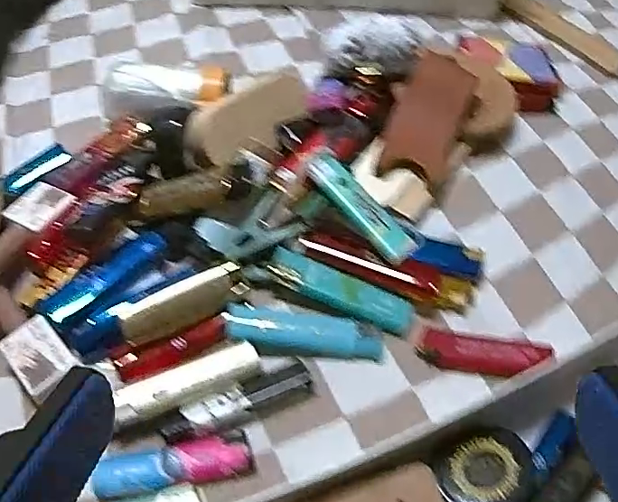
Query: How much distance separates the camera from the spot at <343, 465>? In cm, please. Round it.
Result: 20 cm
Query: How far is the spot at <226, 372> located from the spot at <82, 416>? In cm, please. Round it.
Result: 17 cm
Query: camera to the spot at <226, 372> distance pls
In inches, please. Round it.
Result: 10 in
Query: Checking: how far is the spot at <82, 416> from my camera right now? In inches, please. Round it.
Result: 4 in
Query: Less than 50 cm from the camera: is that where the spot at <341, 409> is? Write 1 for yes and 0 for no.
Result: 1
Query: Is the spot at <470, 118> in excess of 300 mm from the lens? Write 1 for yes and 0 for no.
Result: 1
